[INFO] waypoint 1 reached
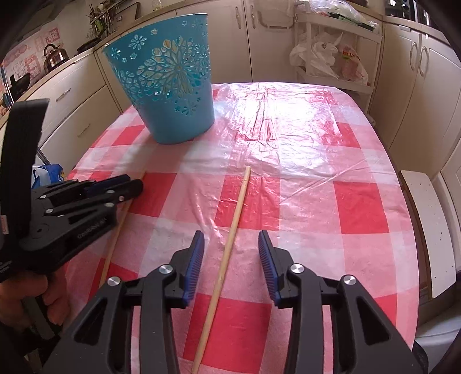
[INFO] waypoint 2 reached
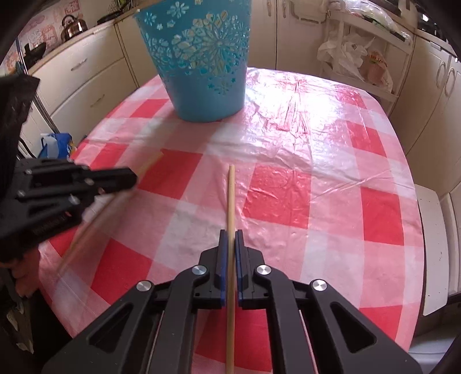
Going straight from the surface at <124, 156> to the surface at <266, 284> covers 21.1cm.
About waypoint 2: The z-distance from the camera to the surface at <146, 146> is 19.6cm.
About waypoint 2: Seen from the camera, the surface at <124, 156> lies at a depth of 19.0cm.
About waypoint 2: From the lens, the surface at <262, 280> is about 7.3cm away.
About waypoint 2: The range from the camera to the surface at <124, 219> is 14.4cm.
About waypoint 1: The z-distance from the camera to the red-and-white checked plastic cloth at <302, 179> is 16.3cm.
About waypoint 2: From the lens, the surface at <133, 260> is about 12.4cm away.
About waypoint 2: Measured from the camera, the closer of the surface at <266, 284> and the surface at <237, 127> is the surface at <266, 284>.
